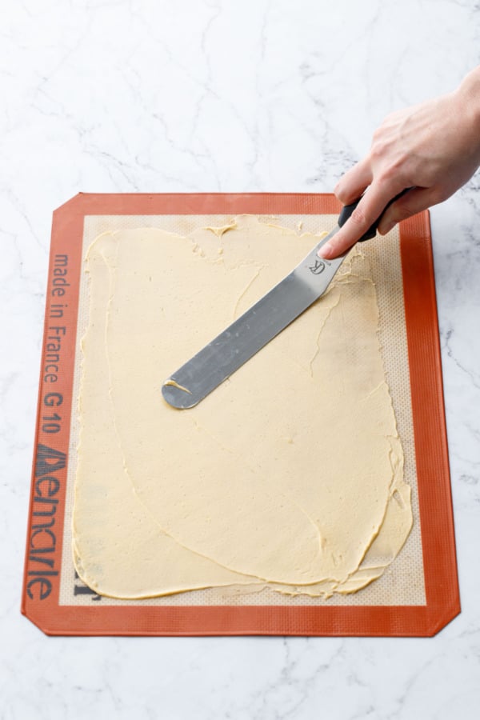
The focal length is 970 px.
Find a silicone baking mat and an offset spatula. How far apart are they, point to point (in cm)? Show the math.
Silicone baking mat: pixel (412, 398), depth ≈ 71.4 cm
Offset spatula: pixel (258, 325), depth ≈ 72.1 cm
Offset across the image ≈ 12.6 cm
Depth offset = 72.1 - 71.4 = 0.7 cm
Straight-line distance = √(offset across the image² + depth offset²) = √(12.6² + 0.7²) = 12.6 cm
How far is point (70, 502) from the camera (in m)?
0.692
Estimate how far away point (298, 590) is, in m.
0.673
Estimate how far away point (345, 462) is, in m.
0.696
